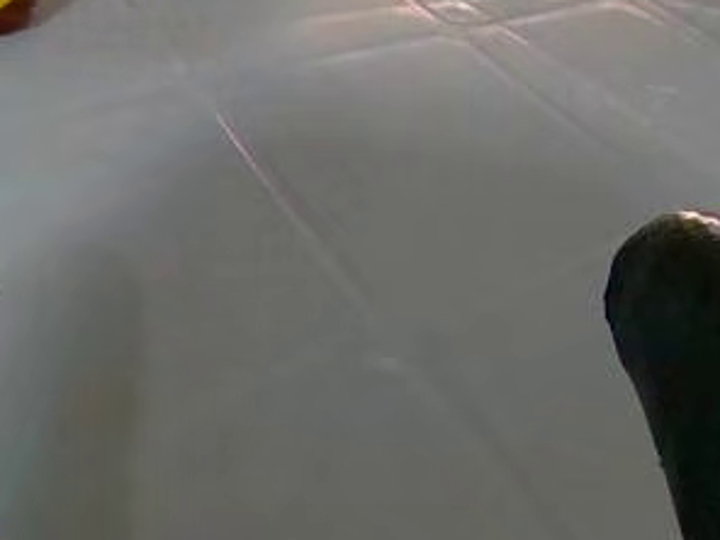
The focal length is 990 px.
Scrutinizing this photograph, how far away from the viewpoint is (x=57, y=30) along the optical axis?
302 millimetres

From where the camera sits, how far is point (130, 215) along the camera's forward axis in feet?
0.759

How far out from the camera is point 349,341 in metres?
0.212

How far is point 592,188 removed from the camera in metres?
0.290

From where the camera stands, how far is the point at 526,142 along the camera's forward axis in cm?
30.6

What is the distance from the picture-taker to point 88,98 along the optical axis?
273mm

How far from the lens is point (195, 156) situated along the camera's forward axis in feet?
0.849

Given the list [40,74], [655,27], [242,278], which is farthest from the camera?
[655,27]

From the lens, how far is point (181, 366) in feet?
0.637

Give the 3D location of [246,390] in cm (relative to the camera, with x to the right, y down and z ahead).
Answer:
(-2.2, 2.3, 19.3)

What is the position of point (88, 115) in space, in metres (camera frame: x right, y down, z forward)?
(-0.075, -0.043, 0.264)

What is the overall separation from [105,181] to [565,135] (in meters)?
0.148

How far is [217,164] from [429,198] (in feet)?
0.187

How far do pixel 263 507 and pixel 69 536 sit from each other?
33mm

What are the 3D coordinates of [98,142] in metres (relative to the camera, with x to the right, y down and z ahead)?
(-0.070, -0.034, 0.255)

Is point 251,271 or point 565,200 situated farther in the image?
point 565,200

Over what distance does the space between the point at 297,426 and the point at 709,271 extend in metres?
0.109

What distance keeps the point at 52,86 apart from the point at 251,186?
0.235 ft

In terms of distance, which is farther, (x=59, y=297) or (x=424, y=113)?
(x=424, y=113)

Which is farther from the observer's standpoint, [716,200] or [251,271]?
[716,200]

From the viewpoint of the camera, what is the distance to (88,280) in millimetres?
208

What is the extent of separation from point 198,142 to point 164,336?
0.267 feet

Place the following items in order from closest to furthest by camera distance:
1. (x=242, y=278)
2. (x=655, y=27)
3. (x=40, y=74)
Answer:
1. (x=242, y=278)
2. (x=40, y=74)
3. (x=655, y=27)
